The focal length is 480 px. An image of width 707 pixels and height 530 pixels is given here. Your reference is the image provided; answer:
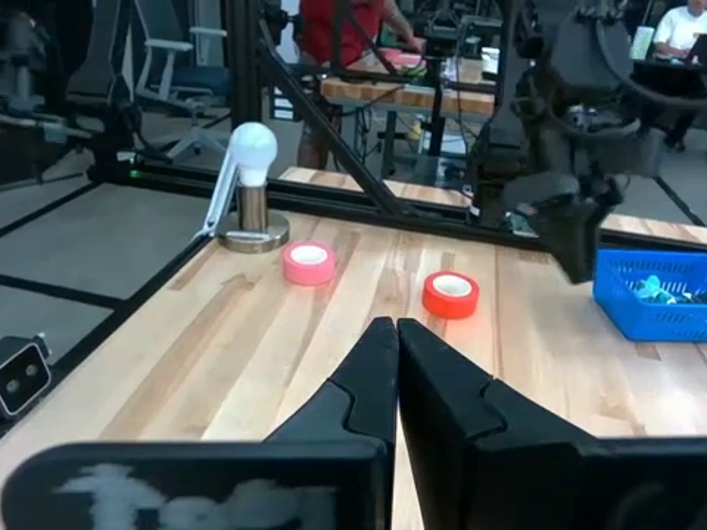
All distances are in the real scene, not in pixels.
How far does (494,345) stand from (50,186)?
3064 mm

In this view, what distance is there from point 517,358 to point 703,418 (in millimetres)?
163

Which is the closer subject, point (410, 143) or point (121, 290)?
point (121, 290)

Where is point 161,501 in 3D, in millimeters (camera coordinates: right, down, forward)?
(-14, 17, 35)

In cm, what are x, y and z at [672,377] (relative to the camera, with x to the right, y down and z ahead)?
(31.2, 11.0, 46.1)

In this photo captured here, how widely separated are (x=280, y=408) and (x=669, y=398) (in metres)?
0.355

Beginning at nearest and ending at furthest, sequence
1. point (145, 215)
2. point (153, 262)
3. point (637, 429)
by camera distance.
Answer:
point (637, 429), point (153, 262), point (145, 215)

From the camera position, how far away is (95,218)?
2498 mm

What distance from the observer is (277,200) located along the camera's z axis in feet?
2.406

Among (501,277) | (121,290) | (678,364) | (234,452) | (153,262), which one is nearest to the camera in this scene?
(234,452)

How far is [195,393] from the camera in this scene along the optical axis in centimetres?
40.9

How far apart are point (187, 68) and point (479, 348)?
3.150m

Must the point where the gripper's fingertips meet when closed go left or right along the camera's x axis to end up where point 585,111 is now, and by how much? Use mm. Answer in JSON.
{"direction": "right", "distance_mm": 186}

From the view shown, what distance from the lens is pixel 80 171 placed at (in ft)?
9.907

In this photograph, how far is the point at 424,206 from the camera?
738 millimetres

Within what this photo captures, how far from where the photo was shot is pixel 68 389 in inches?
15.88

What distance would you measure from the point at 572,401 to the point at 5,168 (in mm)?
3245

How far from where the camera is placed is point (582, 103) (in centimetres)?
39.6

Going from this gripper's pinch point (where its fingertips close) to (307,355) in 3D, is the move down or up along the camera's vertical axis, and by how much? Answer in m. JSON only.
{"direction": "down", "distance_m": 0.068}

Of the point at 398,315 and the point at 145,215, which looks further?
the point at 145,215

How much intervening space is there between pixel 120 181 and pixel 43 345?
471 mm

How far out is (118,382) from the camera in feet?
1.357

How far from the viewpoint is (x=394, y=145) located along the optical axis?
9.812ft

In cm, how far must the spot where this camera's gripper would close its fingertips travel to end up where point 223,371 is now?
35.8

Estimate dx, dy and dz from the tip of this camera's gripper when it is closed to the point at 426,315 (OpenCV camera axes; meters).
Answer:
(0.068, 0.038, 0.418)

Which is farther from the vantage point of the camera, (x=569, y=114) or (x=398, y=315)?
(x=398, y=315)

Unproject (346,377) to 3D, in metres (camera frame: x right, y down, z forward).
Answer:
(-0.001, 0.018, 0.076)
